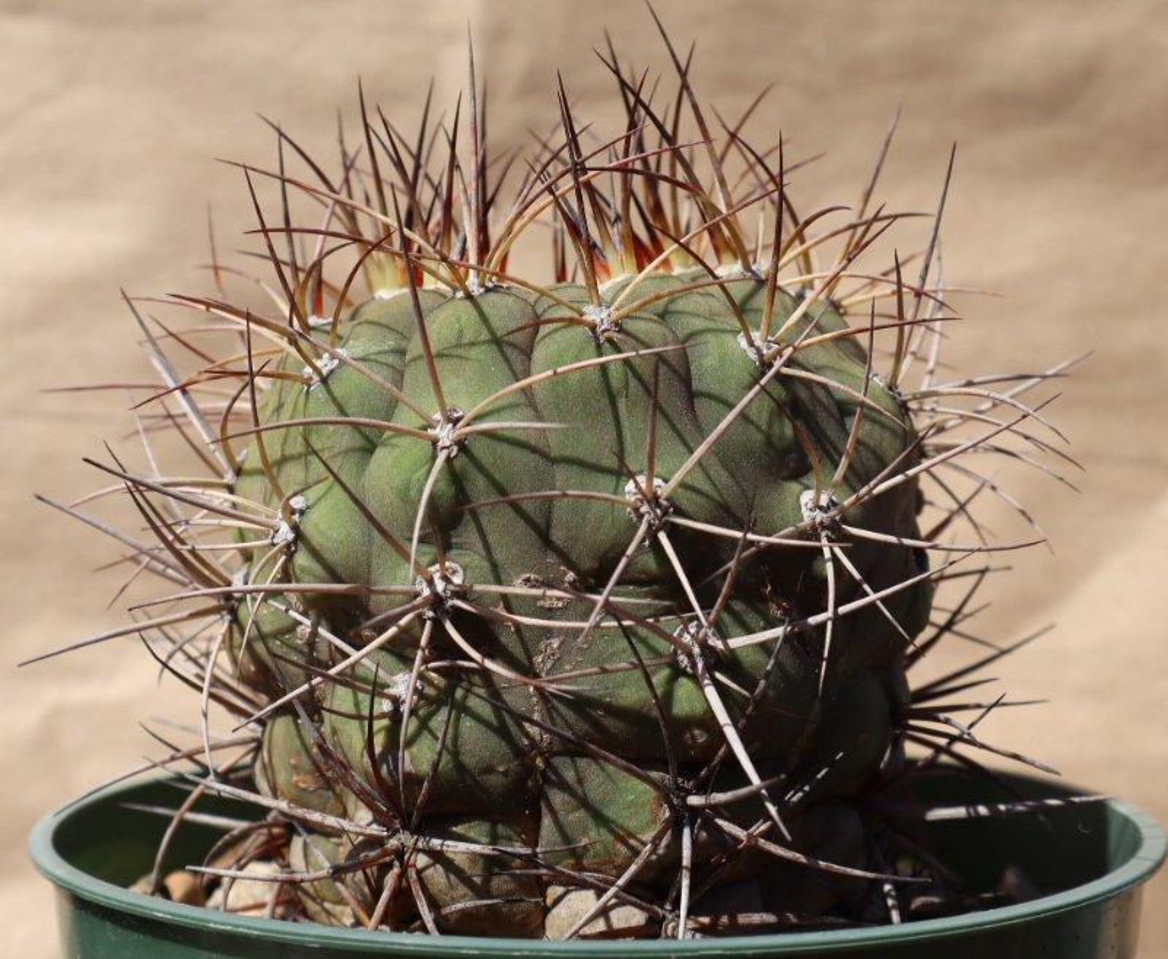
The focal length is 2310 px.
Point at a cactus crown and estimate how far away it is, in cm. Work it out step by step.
Location: (567, 529)
Opposite edges: (246, 178), (939, 879)
Apparent size = sqrt((939 - 246)^2 + (879 - 178)^2) = 986 px
Physical size ≈ 12.0 cm
Depth = focal length * physical size / apparent size = 2310 * 12.0 / 986 = 28.1 cm
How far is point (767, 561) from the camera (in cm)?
27.8
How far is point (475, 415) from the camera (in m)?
0.271
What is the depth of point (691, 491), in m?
0.272
